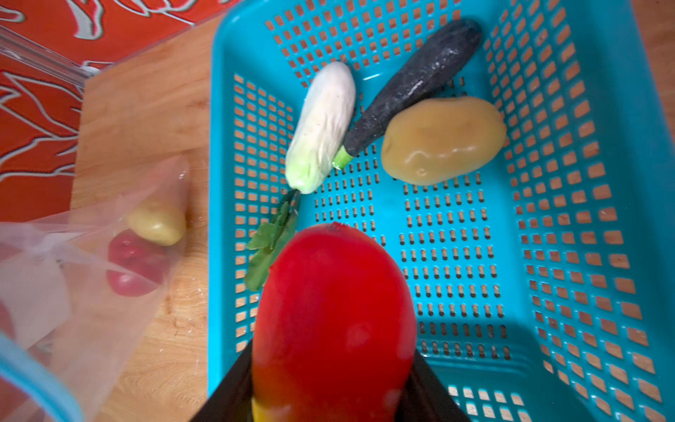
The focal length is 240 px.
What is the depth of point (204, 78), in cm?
38.1
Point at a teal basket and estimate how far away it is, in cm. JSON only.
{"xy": [531, 248], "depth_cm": 17.6}
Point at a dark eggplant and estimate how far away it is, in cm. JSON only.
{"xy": [448, 49], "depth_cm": 19.9}
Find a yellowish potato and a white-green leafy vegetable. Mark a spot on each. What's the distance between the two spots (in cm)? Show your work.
Yellowish potato: pixel (446, 135), depth ≈ 18.0 cm
White-green leafy vegetable: pixel (327, 112), depth ≈ 23.2 cm
Gap across the image ≈ 9.8 cm
Depth gap = 23.2 − 18.0 = 5.2 cm
Total distance = √(gap across the image² + depth gap²) = √(9.8² + 5.2²) = 11.1 cm
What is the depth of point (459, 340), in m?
0.206
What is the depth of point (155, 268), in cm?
32.4
